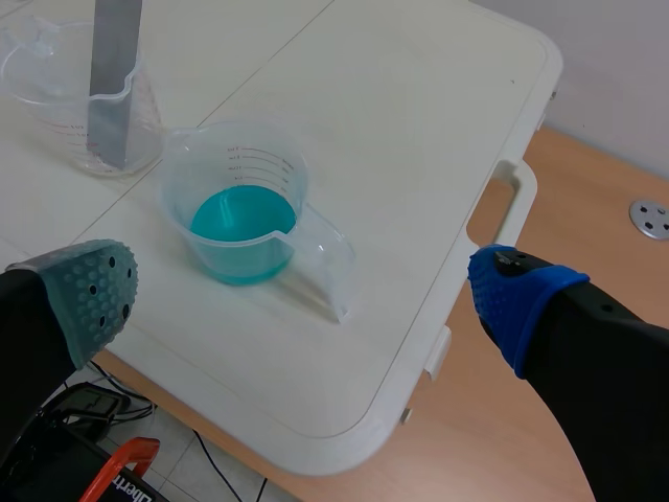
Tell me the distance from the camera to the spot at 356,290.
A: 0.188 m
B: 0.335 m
B: 0.335 m

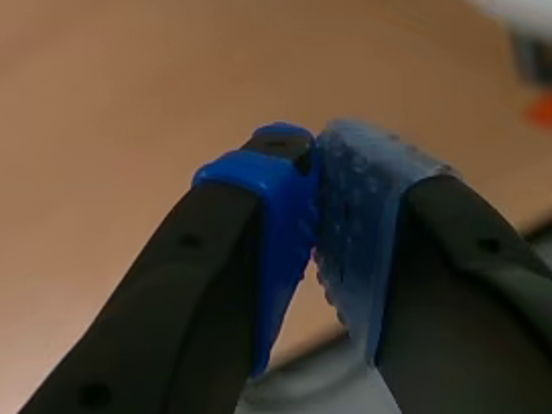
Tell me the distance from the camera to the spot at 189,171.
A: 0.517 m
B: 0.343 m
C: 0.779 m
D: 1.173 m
A: 0.517 m

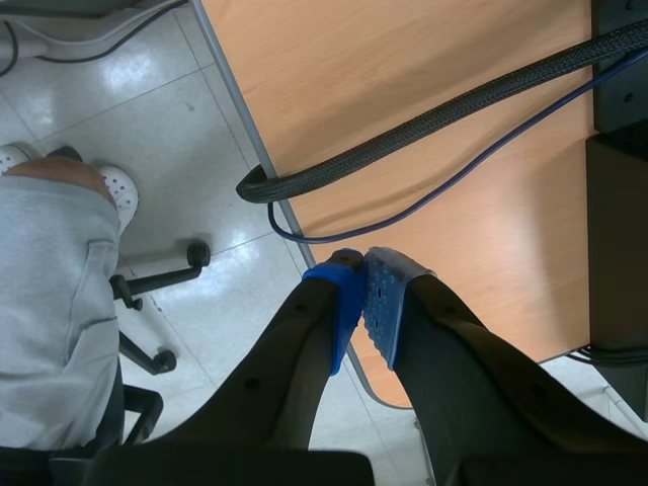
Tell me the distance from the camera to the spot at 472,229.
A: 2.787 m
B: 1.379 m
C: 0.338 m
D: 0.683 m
C: 0.338 m

